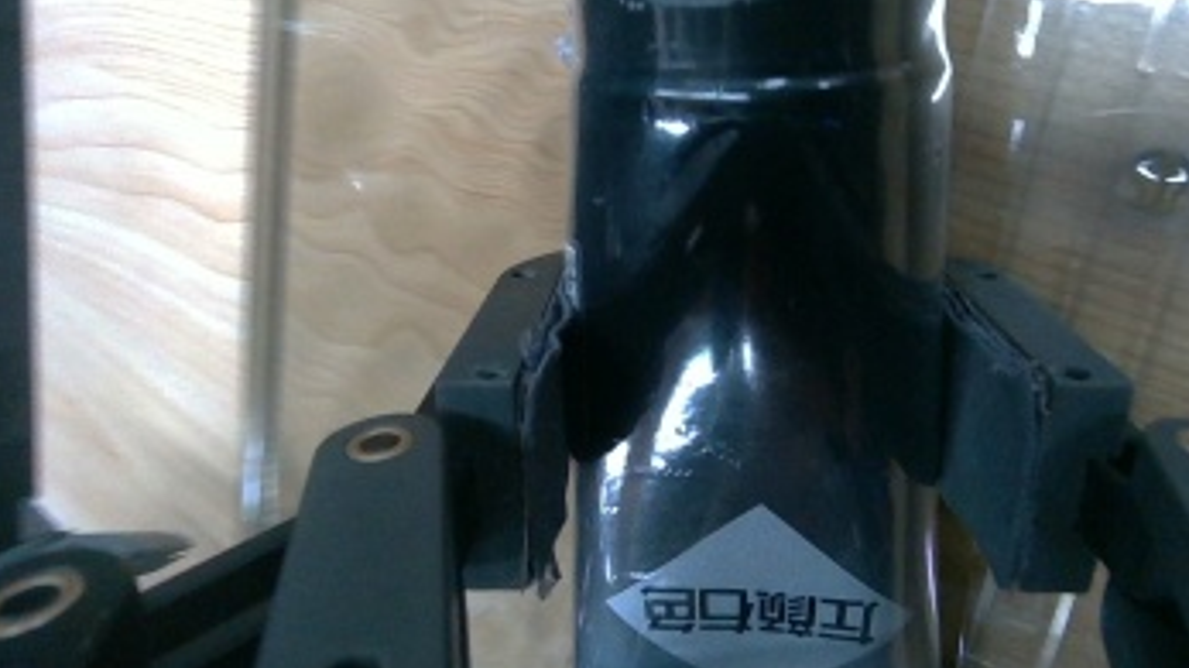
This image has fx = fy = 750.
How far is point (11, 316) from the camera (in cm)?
34.0
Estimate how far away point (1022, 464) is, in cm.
7.3
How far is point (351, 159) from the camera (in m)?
0.182
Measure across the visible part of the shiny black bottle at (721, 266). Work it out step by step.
Real span ≈ 4.1 cm
Edges: (570, 264), (940, 270)
Span in pixels = sqrt((940 - 570)^2 + (270 - 264)^2) = 370 px
